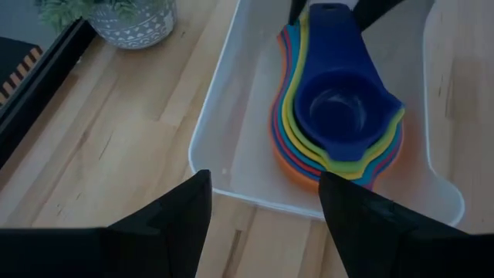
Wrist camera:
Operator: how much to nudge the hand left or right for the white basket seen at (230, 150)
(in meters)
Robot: Left by 0.026 meters.
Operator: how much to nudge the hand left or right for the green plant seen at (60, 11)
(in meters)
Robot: Left by 0.158 meters.
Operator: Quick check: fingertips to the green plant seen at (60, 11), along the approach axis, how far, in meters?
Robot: About 0.120 meters.
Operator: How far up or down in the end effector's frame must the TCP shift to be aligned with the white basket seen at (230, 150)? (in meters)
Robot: Down by 0.025 meters.
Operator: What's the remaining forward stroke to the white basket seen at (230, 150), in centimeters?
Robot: About 10.3 centimeters.
